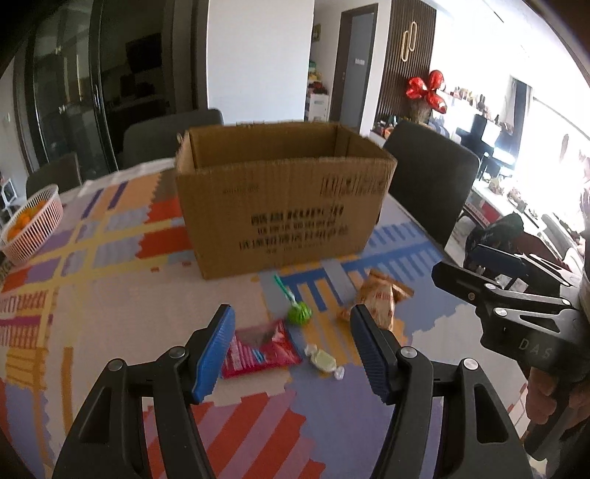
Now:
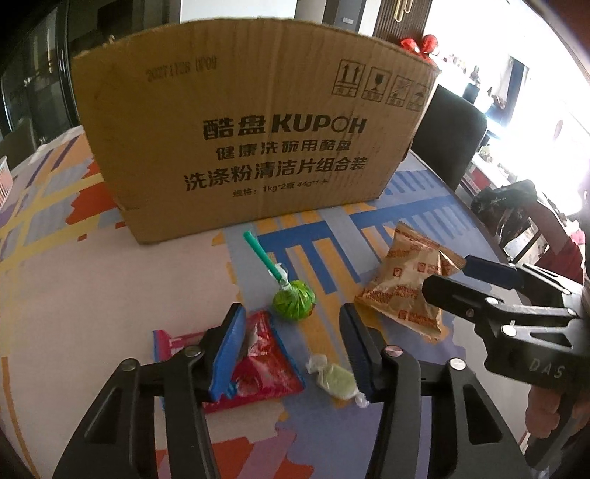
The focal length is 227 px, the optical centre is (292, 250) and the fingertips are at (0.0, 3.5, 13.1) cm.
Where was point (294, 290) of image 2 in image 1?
[299, 307]
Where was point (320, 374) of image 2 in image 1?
[312, 355]
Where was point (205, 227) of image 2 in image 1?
[248, 271]
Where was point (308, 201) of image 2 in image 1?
[312, 255]
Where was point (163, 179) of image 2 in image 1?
[227, 244]
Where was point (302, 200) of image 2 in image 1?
[308, 254]
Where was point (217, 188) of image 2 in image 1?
[257, 249]
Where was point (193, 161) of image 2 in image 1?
[244, 235]
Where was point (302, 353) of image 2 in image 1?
[302, 343]
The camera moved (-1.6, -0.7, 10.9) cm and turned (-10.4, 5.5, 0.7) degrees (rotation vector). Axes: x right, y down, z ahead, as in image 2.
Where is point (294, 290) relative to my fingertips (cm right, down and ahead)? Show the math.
In image 1: (299, 307)
Lens distortion: small
With the camera's turn undone = (299, 307) rotated by (10.4, -5.5, -0.7) degrees = (278, 265)
Disparity in y = 265 − 290 = -25 px
Pixels from centre = 265 − 250 = 15 px
Depth = (focal length × move down − pixels from centre × move ahead) ÷ disparity = (227 × (-0.7) − 15 × 10.9) ÷ (-25) = (-158.9 − 163.5) ÷ (-25) = -322.4 ÷ (-25) = 12.9 cm
Right of the camera = (x − centre x) × depth ÷ focal length = (294 − 292) × 12.9 ÷ 227 = 0.1 cm
Down from the camera = (y − centre y) × depth ÷ focal length = (290 − 250) × 12.9 ÷ 227 = 2.3 cm
Offset = (right, down, depth) − fingertips = (0.1, 2.3, 12.9) − (0.0, 3.5, 13.1) = (0.1, -1.2, -0.2) cm
Between the fingers? maybe
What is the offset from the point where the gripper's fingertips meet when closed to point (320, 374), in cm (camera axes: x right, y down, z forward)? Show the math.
In image 1: (312, 355)
Lens distortion: large, but it has little effect on this depth
With the camera's turn undone = (312, 355) rotated by (10.4, -5.5, -0.7) degrees = (290, 308)
Disparity in y = 308 − 374 = -66 px
Pixels from centre = 308 − 250 = 58 px
Depth = (focal length × move down − pixels from centre × move ahead) ÷ disparity = (227 × (-0.7) − 58 × 10.9) ÷ (-66) = (-158.9 − 632.2) ÷ (-66) = -791.1 ÷ (-66) = 12.0 cm
Right of the camera ≈ 1.7 cm
Down from the camera ≈ 7.3 cm
Offset = (right, down, depth) − fingertips = (1.7, 7.3, 12.0) − (0.0, 3.5, 13.1) = (1.7, 3.8, -1.1) cm
Between the fingers? no
